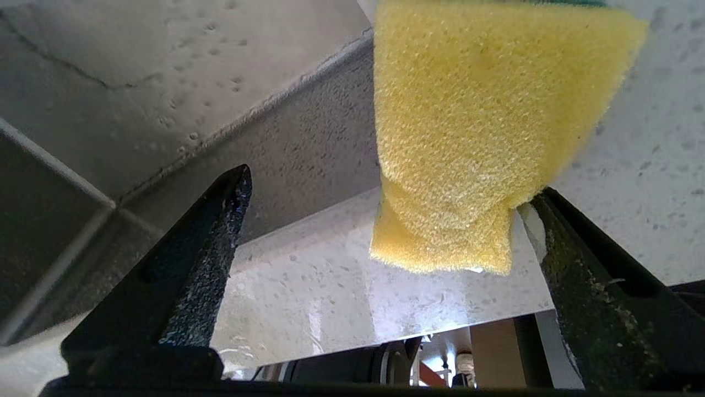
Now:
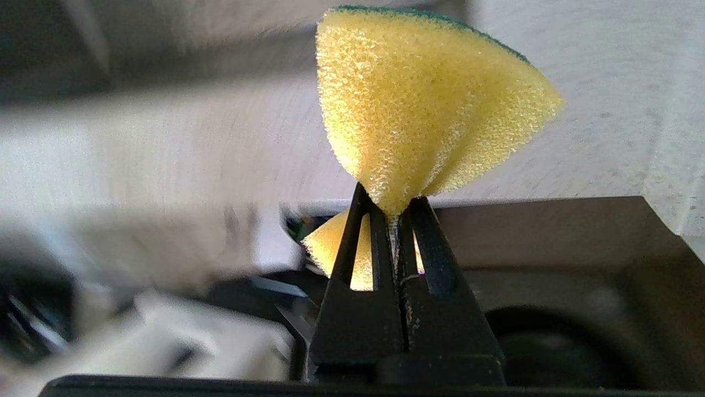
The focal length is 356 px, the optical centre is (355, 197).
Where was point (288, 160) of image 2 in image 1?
[287, 313]
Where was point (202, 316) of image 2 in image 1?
out of view
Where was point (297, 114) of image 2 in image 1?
[272, 275]
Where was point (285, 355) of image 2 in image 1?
out of view
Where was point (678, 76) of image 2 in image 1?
out of view
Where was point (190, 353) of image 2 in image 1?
out of view
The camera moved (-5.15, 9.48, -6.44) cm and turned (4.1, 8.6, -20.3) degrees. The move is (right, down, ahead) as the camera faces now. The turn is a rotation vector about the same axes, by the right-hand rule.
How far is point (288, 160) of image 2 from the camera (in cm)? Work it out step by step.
Same point in image 1: (287, 313)
Lens distortion: small
With the camera's turn undone = (287, 313) rotated by (-4.1, -8.6, 20.3) degrees = (184, 305)
Shift in y = 305 - 160 = 145 px
Pixels from centre = 305 - 197 = 108 px
Depth = (focal length * move down - pixels from centre * move ahead) / shift = (356 * 9.48 - 108 * (-6.44)) / 145 = (3374.88 - (-695.52)) / 145 = 4070.4 / 145 = 28.1 cm
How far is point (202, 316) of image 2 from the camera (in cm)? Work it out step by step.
Same point in image 1: out of view, so can't triangulate
Depth by eye: about 49.6 cm
